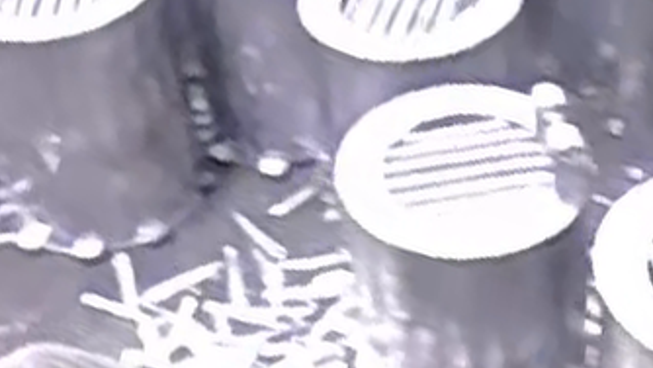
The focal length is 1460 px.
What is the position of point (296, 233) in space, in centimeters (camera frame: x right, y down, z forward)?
(-1.3, 2.2, 65.6)

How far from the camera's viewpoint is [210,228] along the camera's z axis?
670mm

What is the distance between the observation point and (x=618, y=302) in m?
0.451

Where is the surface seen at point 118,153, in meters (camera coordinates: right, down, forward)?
(-0.088, -0.013, 0.635)

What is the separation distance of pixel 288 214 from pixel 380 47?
132mm

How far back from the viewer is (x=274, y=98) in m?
0.698

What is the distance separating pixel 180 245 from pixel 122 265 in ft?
0.091

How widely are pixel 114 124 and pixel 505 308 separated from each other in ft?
0.701

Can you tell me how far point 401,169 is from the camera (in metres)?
0.521

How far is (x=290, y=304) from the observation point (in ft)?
2.044

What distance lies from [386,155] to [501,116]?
0.143 feet

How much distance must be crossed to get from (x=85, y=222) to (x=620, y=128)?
0.246 metres

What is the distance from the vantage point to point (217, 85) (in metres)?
0.695

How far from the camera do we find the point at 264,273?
63.9 cm

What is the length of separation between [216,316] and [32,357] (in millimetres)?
173

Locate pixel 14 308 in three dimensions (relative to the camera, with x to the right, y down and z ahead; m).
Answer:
(-0.132, 0.052, 0.642)

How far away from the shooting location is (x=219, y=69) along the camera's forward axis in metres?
0.688

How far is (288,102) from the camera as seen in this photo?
0.693 m
